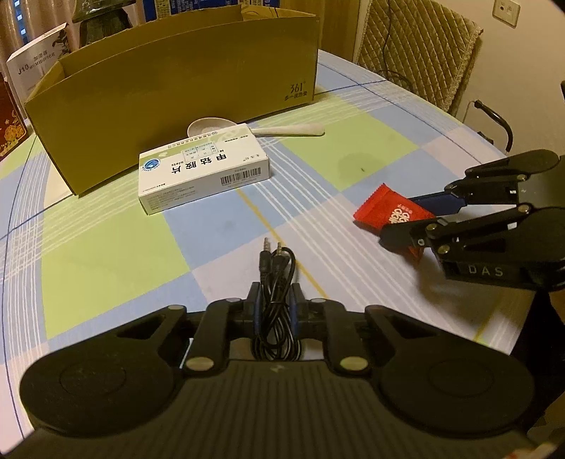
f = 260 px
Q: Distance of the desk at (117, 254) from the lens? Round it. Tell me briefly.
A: Roughly 20 cm from the viewpoint.
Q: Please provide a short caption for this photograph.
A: A black gripper holds a bundled audio cable above a checked tabletop while another gripper grasps a small red item.
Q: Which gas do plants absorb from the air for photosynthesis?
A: Carbon dioxide.
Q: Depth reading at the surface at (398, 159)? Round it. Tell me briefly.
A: 28 cm from the camera.
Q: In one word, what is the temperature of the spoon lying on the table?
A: Unknown.
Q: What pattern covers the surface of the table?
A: The surface has a plaid pattern of green, pale blue and white blocks with thin lines.
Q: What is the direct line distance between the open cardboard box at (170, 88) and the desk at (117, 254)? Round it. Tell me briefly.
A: 17 cm
